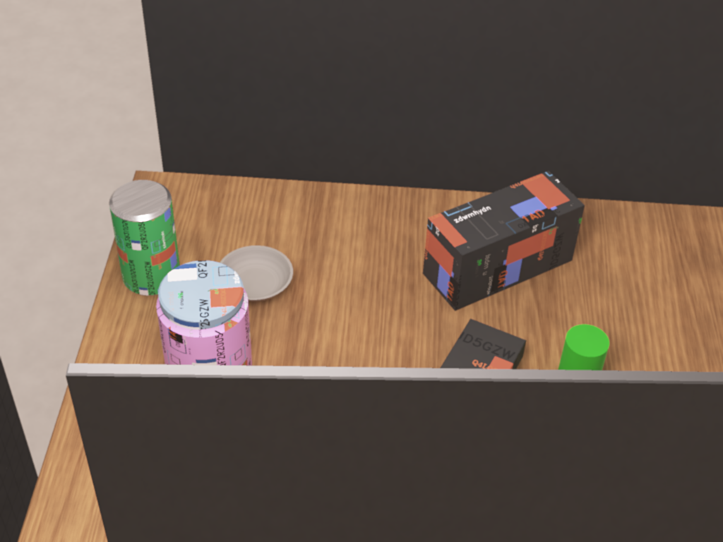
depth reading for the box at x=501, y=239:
1.21 m.
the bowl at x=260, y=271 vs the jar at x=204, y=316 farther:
The bowl.
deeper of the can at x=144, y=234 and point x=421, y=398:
The can at x=144, y=234.
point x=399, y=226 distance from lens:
1.35 m.
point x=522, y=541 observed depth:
0.67 m.
